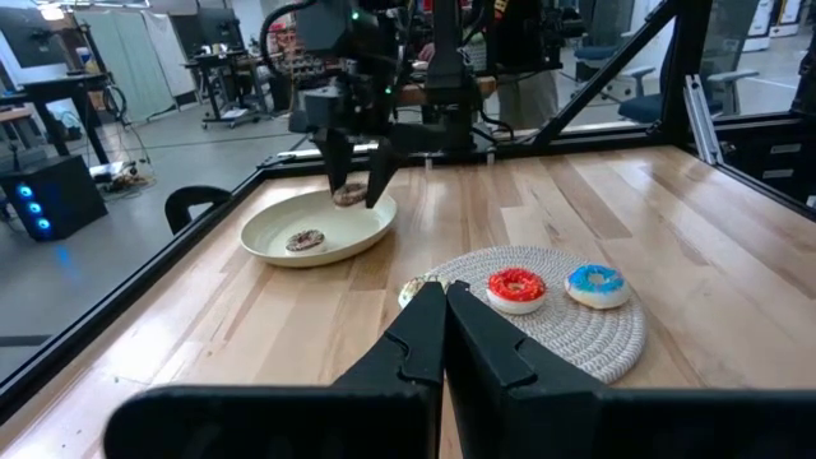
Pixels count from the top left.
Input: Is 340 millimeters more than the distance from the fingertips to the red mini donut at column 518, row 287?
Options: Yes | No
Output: Yes
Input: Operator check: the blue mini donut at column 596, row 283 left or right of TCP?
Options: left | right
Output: right
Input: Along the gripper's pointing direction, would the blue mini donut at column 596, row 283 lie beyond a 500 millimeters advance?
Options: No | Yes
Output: No
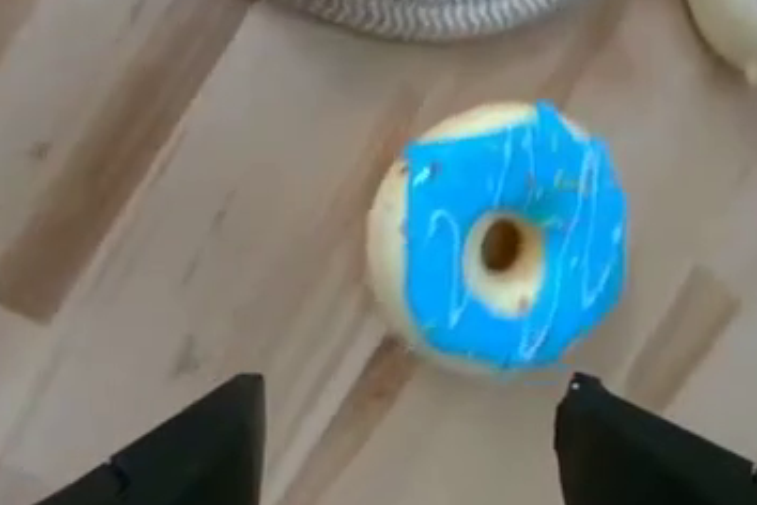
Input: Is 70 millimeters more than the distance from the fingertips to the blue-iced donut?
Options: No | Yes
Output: No
